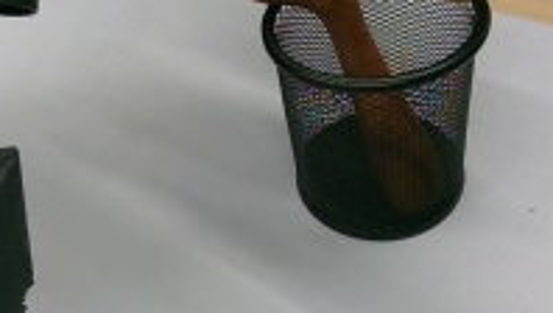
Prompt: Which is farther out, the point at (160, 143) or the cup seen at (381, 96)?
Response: the point at (160, 143)

